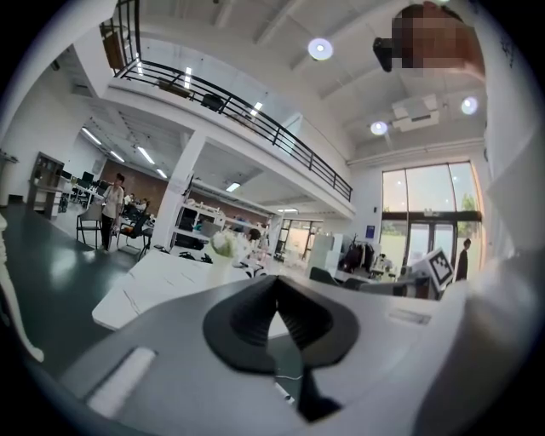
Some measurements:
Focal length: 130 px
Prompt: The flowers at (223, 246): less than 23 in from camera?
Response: yes

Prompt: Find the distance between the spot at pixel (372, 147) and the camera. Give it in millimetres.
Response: Roughly 4375 mm.

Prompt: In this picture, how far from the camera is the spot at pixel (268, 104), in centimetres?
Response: The depth is 447.5 cm.

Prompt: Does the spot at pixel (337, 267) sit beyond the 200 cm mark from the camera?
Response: yes

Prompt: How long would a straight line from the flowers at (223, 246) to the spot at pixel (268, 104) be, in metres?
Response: 6.255 m

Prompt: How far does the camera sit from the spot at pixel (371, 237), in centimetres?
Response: The depth is 385.4 cm.

